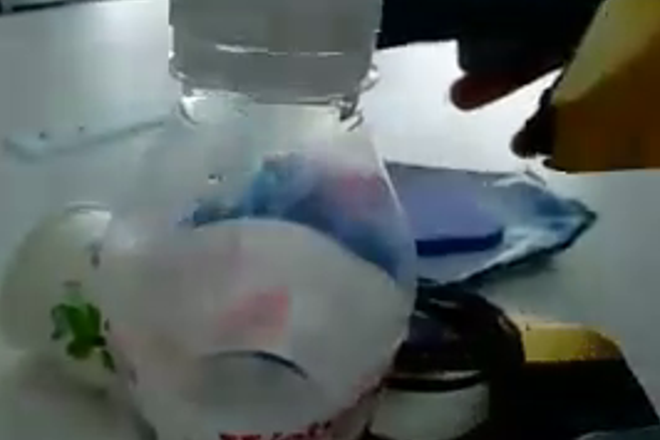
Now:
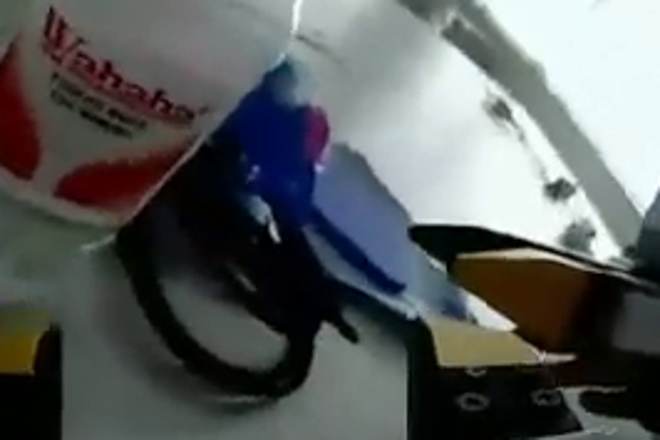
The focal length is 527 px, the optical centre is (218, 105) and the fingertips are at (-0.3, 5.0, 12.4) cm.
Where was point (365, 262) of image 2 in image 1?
[467, 243]
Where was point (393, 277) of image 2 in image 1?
[489, 232]
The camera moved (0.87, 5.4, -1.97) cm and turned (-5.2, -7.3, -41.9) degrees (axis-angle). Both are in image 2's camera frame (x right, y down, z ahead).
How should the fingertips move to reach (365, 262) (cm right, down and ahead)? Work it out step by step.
Match in image 1: (467, 243)
Lens distortion: too large to triangulate
Depth by eye ≈ 29.6 cm
Right of the camera ≈ 8.8 cm
Down from the camera ≈ 9.3 cm
Offset = (right, down, depth) - fingertips = (8.8, 9.3, 29.6) - (-0.3, 5.0, 12.4) = (9.1, 4.3, 17.2) cm
Would closing now pinch that exact spot? no
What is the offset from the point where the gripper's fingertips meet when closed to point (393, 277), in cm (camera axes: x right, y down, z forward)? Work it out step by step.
Match in image 1: (489, 232)
Lens distortion: too large to triangulate
Depth by eye ≈ 30.0 cm
Right of the camera ≈ 10.8 cm
Down from the camera ≈ 10.6 cm
Offset = (right, down, depth) - fingertips = (10.8, 10.6, 30.0) - (-0.3, 5.0, 12.4) = (11.1, 5.6, 17.6) cm
Would closing now pinch that exact spot? no
